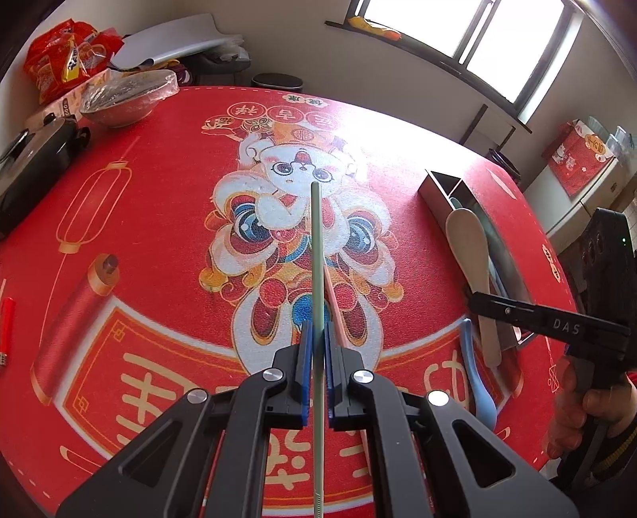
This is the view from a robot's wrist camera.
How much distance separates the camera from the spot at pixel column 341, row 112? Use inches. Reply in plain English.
The camera sees the spot at pixel column 341, row 112 at a depth of 17.7 inches.

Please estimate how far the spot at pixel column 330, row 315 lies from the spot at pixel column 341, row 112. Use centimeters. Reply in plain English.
Going straight from the spot at pixel column 330, row 315 to the spot at pixel column 341, row 112 covers 44.1 centimeters.

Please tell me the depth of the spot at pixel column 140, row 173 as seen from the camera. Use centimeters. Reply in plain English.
The spot at pixel column 140, row 173 lies at roughly 24.1 centimeters from the camera.

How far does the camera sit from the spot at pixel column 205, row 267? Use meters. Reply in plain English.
The estimated depth of the spot at pixel column 205, row 267 from the camera is 0.204 meters.

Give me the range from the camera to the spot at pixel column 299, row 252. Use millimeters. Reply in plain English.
The depth of the spot at pixel column 299, row 252 is 237 millimeters.

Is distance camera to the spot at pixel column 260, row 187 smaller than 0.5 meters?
yes

